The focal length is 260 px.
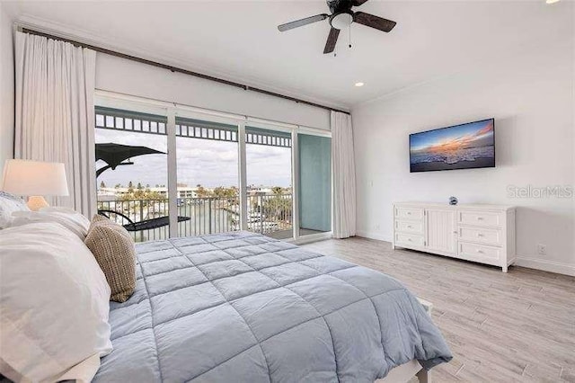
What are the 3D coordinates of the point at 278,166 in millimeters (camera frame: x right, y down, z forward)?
(-179, -469, 4988)

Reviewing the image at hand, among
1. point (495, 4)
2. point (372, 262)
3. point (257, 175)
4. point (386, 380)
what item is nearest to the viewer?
point (386, 380)

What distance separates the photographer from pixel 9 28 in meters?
2.52

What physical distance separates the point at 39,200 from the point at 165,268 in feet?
5.52

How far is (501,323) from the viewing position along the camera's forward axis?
6.69ft

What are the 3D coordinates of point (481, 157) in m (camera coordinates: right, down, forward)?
(2.69, -0.47, 3.65)

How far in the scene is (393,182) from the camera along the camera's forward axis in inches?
194

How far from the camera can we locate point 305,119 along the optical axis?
4969 millimetres

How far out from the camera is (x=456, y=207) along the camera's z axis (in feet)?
11.9

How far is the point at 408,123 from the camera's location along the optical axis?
4660mm

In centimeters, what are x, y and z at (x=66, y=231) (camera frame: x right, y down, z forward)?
(-88, 16, 104)

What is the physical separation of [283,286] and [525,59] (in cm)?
427

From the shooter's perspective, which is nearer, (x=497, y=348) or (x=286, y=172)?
(x=497, y=348)

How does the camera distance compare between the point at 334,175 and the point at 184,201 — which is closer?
the point at 184,201

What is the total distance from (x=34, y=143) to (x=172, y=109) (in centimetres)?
152

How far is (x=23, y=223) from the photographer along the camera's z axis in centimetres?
106

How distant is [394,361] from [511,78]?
4.08 metres

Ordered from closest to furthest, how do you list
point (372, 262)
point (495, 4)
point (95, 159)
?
point (495, 4) → point (95, 159) → point (372, 262)

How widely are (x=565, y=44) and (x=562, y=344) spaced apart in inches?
132

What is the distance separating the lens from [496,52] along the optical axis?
3391mm

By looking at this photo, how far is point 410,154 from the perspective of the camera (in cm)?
452

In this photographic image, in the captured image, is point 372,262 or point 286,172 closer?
point 372,262

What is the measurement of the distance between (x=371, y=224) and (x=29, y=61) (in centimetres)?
544
